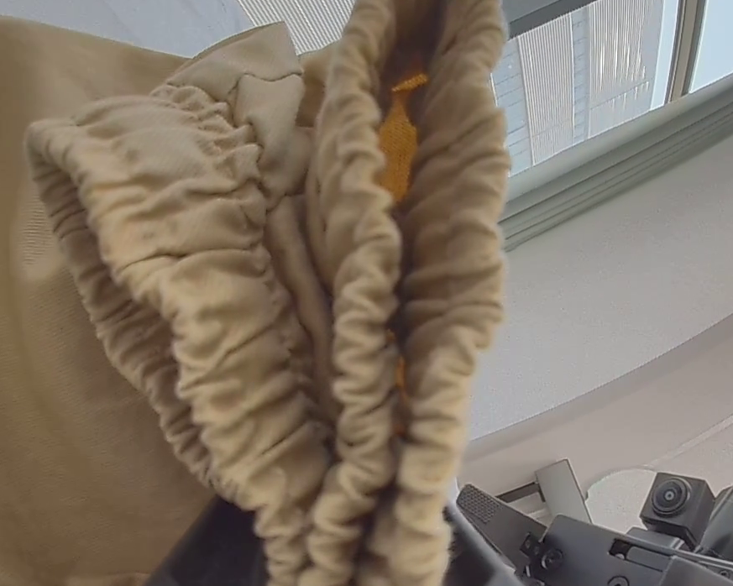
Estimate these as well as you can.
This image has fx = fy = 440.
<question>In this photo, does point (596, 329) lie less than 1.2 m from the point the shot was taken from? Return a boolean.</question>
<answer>False</answer>
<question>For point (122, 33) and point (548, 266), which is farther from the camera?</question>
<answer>Point (548, 266).</answer>
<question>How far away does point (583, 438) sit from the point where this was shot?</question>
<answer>2.13 m.</answer>
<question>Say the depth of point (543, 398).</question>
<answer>1.80 m.</answer>
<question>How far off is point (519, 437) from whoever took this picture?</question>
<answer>2.15 m.</answer>
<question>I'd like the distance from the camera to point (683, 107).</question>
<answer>1.60 m.</answer>
